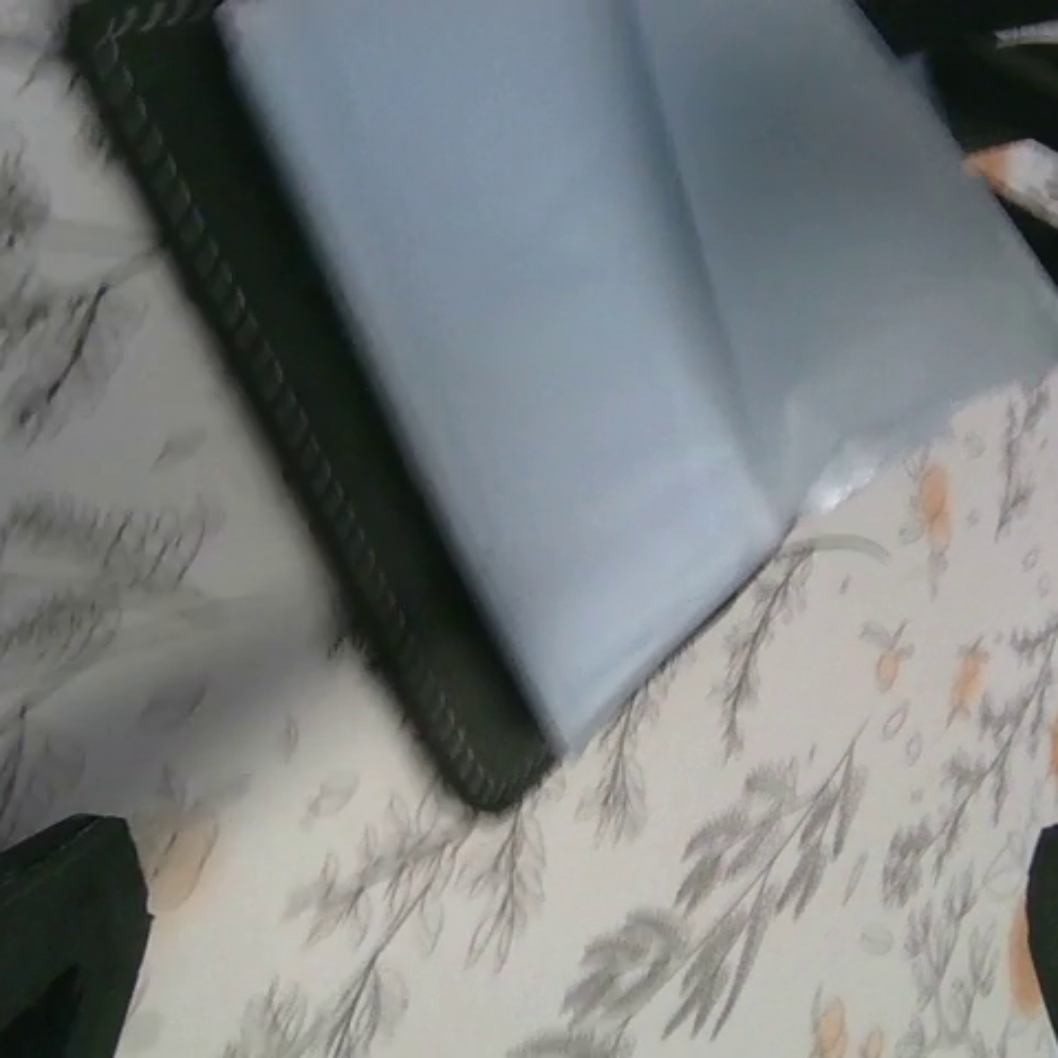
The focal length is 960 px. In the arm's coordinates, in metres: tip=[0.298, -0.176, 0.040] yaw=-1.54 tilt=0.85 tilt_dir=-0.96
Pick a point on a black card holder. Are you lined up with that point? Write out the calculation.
Black card holder: pixel (146, 45)
Where the gripper would land if lowered straight down: (393, 798)
Offset right in the picture ≈ -0.031 m
Offset up in the picture ≈ 0.085 m
Picture right, in the arm's axes = (cos(yaw), sin(yaw)) = (cos(-1.54), sin(-1.54)) = (0.031, -1.000)
Picture up, in the arm's axes = (-sin(yaw), cos(yaw)) = (1.000, 0.031)
Move = offset right × picture right + offset up × picture up = -0.031 × (0.031, -1.000) + 0.085 × (1.000, 0.031) = (0.084, 0.034) m
New position = tip + move = (0.298, -0.176) + (0.084, 0.034) = (0.382, -0.142) m
Distance to move = √(0.084² + 0.034²) = 0.091 m
Lined up (within 0.02 m)? 0.091 ≥ 0.02, so no
